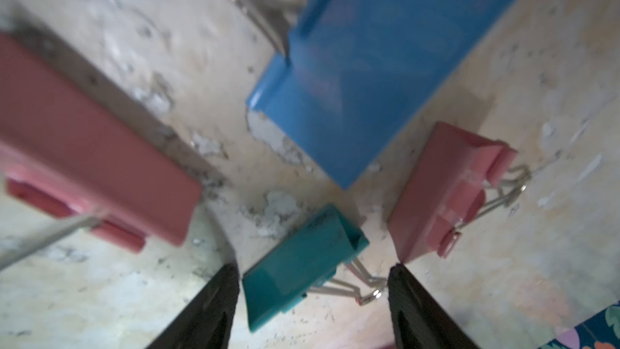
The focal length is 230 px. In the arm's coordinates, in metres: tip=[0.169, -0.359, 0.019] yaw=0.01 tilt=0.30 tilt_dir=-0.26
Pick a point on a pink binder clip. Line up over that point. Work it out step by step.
Pink binder clip: pixel (446, 187)
Where the gripper would land: (311, 255)
Gap right in the picture ≈ 0.043 m
Gap up in the picture ≈ 0.041 m
Picture right, in the arm's axes = (cos(yaw), sin(yaw)) = (cos(0.01), sin(0.01)) = (1.000, 0.010)
Picture up, in the arm's axes = (-sin(yaw), cos(yaw)) = (-0.010, 1.000)
Move = gap right × picture right + gap up × picture up = 0.043 × (1.000, 0.010) + 0.041 × (-0.010, 1.000) = (0.043, 0.041) m
Target = tip + move = (0.169, -0.359) + (0.043, 0.041) = (0.212, -0.318) m
Length of the move = √(0.043² + 0.041²) = 0.059 m
Lined up to begin with (within 0.02 m)? 0.059 ≥ 0.02, so no
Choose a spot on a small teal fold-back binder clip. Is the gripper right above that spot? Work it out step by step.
Small teal fold-back binder clip: pixel (300, 259)
Where the gripper would land: (311, 255)
Gap right in the picture ≈ -0.007 m
Gap up in the picture ≈ 0.015 m
Picture right, in the arm's axes = (cos(yaw), sin(yaw)) = (cos(0.01), sin(0.01)) = (1.000, 0.010)
Picture up, in the arm's axes = (-sin(yaw), cos(yaw)) = (-0.010, 1.000)
Move = gap right × picture right + gap up × picture up = -0.007 × (1.000, 0.010) + 0.015 × (-0.010, 1.000) = (-0.007, 0.015) m
Target = tip + move = (0.169, -0.359) + (-0.007, 0.015) = (0.162, -0.344) m
Length of the move = √((-0.007)² + 0.015²) = 0.017 m
Lined up (within 0.02 m)? 0.017 < 0.02, so yes
